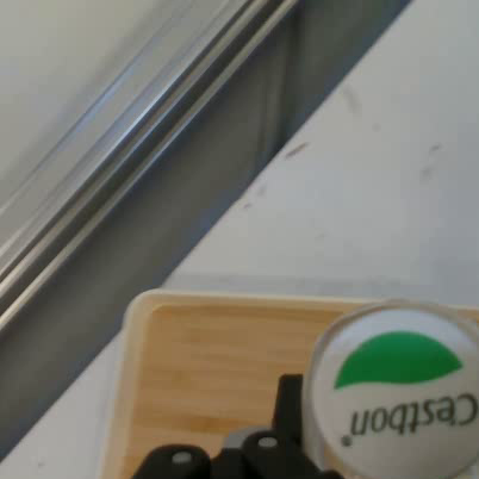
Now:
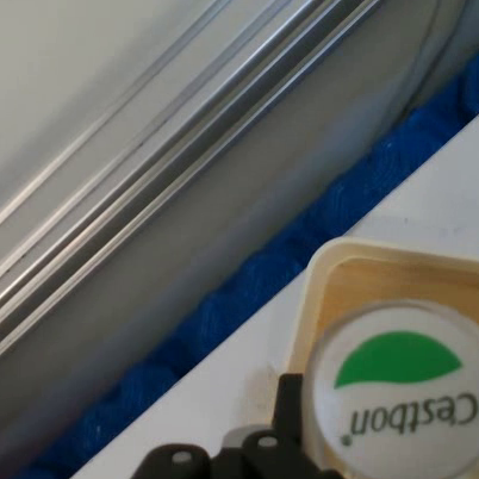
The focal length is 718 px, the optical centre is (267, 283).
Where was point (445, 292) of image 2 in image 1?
[219, 324]
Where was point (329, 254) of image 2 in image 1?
[143, 304]
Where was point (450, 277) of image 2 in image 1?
[223, 313]
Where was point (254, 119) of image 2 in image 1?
[102, 220]
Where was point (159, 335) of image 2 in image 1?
hidden
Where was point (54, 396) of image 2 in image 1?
out of view
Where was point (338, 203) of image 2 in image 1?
hidden
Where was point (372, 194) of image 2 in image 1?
hidden
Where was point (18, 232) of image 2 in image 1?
out of view
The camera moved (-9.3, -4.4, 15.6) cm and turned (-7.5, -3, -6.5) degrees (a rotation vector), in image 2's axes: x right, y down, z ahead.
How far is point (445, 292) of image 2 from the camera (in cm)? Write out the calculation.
Same point in image 1: (219, 324)
Lens distortion: small
Without the rotation = (219, 324) rotated by (7.5, 3, 6.5) degrees = (258, 226)
Disparity in x = 258 - 445 = -187 px
Pixels from centre = 258 - 267 = -9 px
Depth = (focal length * move right - pixels from centre * move ahead) / disparity = (718 * (-9.3) - (-9) * 15.6) / (-187) = (-6677.4 - (-140.4)) / (-187) = -6537 / (-187) = 35.0 cm
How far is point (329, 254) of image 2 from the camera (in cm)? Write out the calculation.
Same point in image 1: (143, 304)
Lens distortion: small
Without the rotation = (143, 304) rotated by (7.5, 3, 6.5) degrees = (185, 198)
Disparity in x = 185 - 329 = -144 px
Pixels from centre = 185 - 267 = -82 px
Depth = (focal length * move right - pixels from centre * move ahead) / disparity = (718 * (-9.3) - (-82) * 15.6) / (-144) = (-6677.4 - (-1279.2)) / (-144) = -5398.2 / (-144) = 37.5 cm
